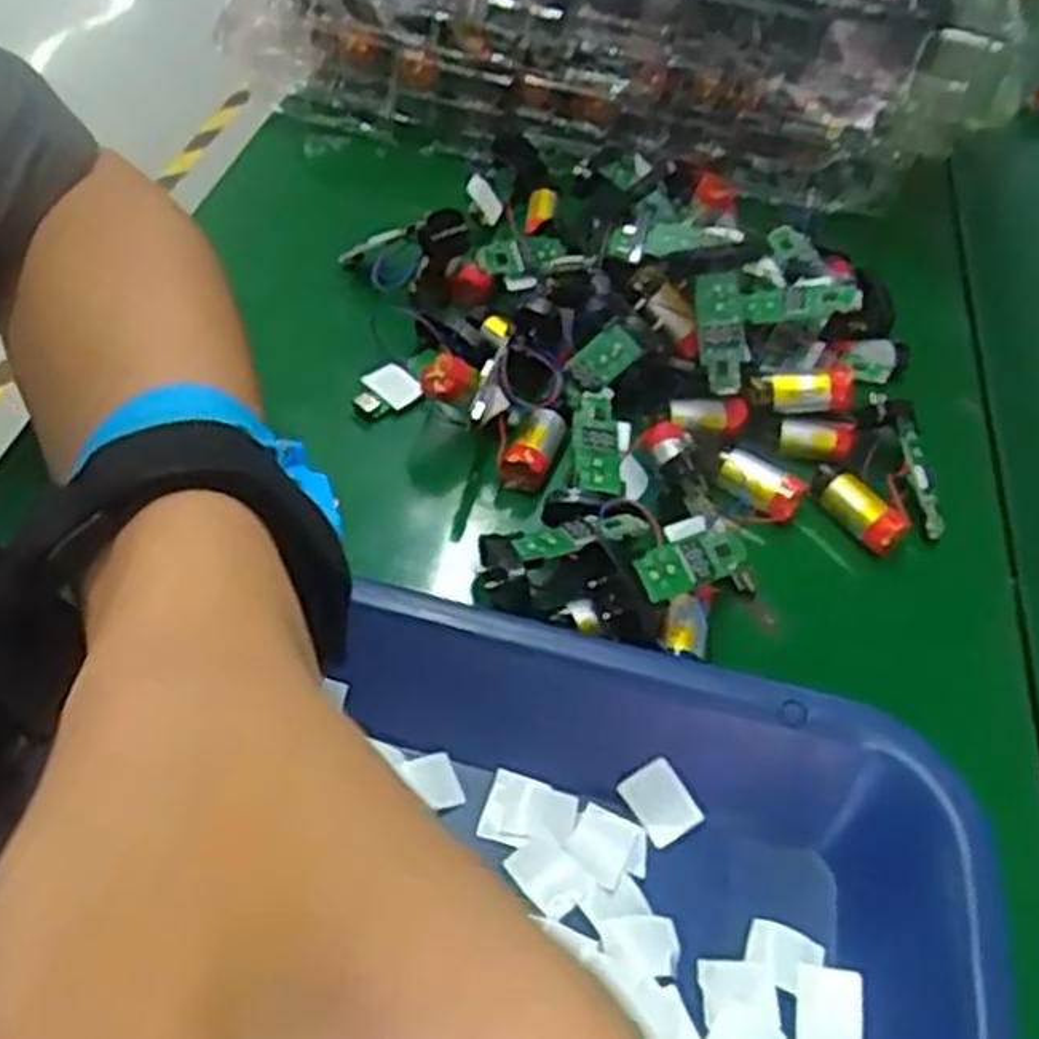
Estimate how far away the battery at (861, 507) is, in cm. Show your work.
Endpoints: (816, 477), (899, 541)
Physical span ≈ 3.7 cm
Apparent span = √((899 - 816)² + (541 - 477)²) = 105 px
Focal length ≈ 1080 px
Depth = focal length · physical span / apparent span = 1080 · 3.7 / 105 = 38.1 cm
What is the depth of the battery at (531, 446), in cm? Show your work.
Endpoints: (545, 408), (512, 491)
Physical span ≈ 3.1 cm
Apparent span = √((545 - 512)² + (491 - 408)²) = 89 px
Depth = focal length · physical span / apparent span = 1080 · 3.1 / 89 = 37.6 cm
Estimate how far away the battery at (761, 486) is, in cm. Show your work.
Endpoints: (718, 456), (802, 499)
Physical span ≈ 3.3 cm
Apparent span = √((802 - 718)² + (499 - 456)²) = 94 px
Depth = focal length · physical span / apparent span = 1080 · 3.3 / 94 = 37.9 cm
